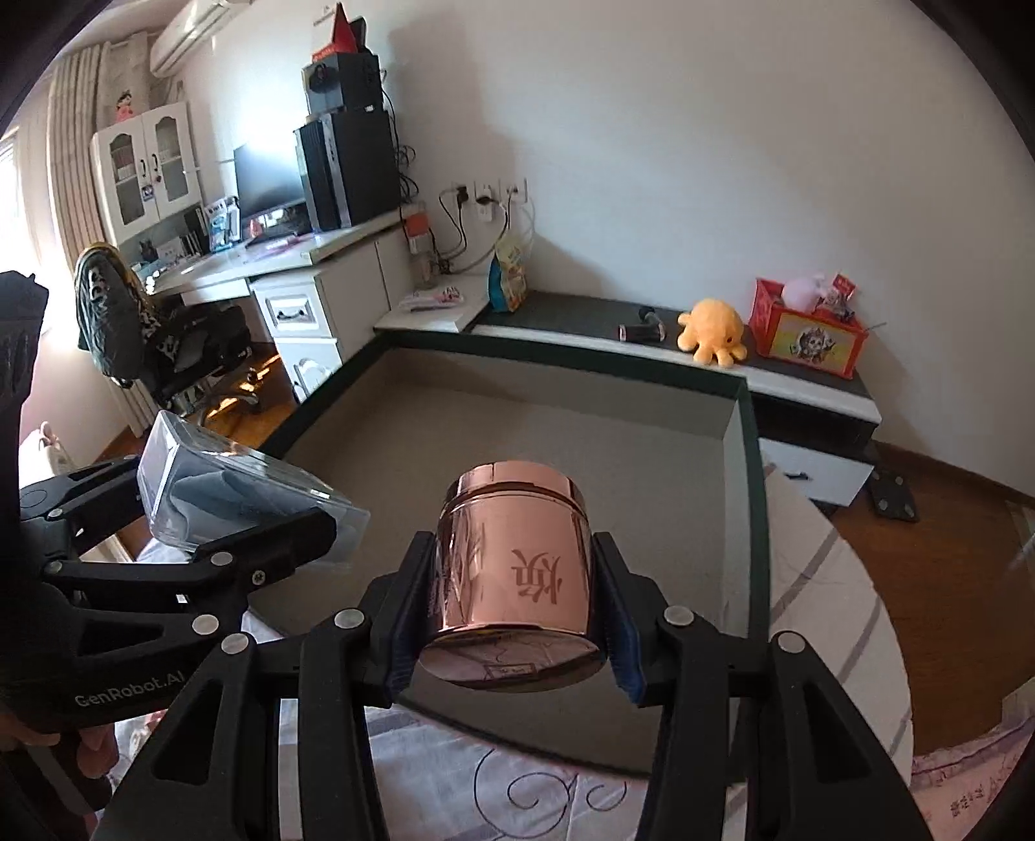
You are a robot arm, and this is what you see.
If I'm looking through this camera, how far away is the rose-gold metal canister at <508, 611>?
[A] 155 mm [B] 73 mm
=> [B] 73 mm
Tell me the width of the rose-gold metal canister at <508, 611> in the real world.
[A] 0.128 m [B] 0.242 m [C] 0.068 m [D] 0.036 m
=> [D] 0.036 m
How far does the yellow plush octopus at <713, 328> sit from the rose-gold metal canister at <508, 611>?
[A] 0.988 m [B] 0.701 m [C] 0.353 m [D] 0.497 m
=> [A] 0.988 m
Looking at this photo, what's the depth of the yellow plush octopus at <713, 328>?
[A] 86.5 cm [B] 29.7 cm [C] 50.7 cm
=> [A] 86.5 cm
